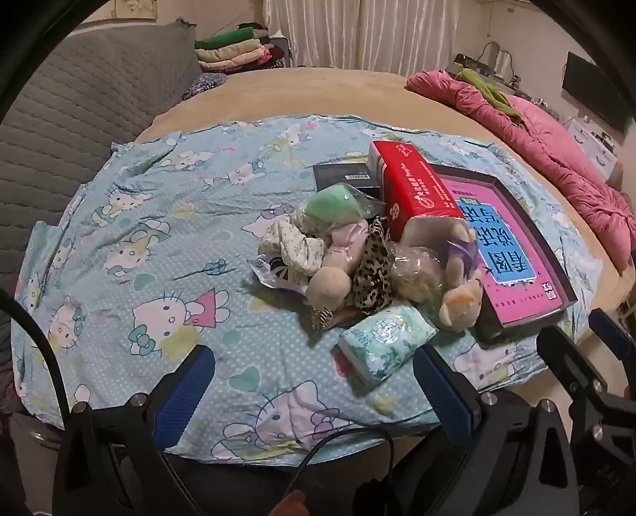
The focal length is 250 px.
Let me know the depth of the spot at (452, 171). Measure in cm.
37.3 cm.
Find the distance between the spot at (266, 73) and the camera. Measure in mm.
1083 mm.
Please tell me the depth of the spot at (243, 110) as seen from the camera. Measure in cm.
59.3 cm.
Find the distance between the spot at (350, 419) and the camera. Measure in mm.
190 mm.
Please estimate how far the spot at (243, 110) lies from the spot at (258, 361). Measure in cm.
72.0 cm.
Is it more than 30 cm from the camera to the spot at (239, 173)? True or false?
True.
